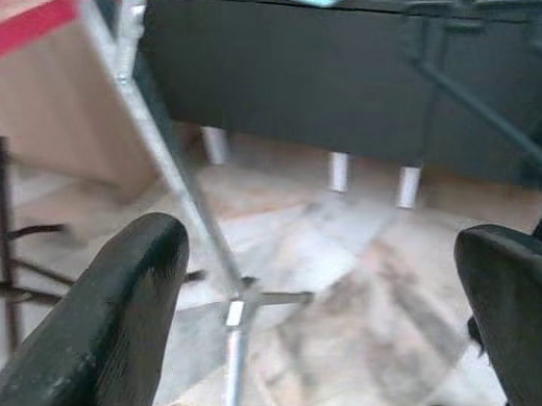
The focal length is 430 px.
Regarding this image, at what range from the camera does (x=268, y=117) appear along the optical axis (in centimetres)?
98.7

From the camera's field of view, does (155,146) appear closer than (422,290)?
Yes

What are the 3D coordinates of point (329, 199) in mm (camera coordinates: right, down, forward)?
(164, -9, 1160)

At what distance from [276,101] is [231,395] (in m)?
0.614

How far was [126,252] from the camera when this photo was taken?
0.078 metres

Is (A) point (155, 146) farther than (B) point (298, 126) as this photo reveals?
No

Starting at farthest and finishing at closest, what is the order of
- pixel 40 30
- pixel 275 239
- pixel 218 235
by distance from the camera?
pixel 275 239, pixel 218 235, pixel 40 30

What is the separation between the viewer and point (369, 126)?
0.889 meters

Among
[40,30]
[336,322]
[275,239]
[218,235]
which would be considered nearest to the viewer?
[40,30]

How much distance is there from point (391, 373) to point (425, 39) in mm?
628

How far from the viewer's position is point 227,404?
0.621 meters

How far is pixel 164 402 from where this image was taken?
808mm

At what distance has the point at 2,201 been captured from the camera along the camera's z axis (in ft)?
2.100

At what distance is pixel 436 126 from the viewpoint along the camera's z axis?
2.710ft

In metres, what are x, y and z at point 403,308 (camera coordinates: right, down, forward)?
(0.292, 0.232, 0.899)

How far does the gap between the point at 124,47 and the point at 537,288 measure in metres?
0.298

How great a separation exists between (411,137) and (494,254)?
32.77 inches

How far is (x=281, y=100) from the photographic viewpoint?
94.0cm

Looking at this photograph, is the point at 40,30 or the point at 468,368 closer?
the point at 40,30

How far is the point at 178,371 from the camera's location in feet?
2.784

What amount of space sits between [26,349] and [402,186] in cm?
108.5

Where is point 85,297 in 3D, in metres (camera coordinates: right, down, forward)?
(-0.029, 0.015, 0.066)

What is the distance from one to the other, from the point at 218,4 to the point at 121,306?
2.949 ft
